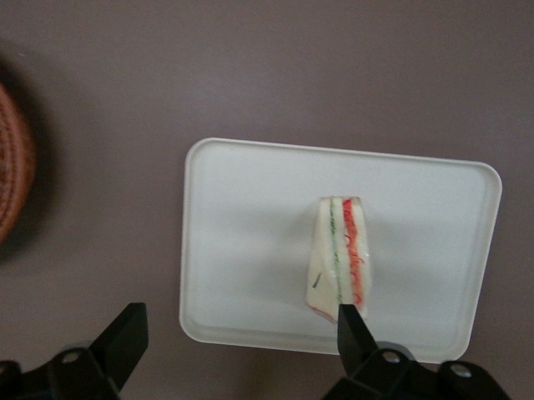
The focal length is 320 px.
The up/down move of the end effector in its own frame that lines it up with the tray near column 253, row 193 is 26 mm up.
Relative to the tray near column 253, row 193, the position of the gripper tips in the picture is lower.
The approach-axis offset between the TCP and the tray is 241 mm.
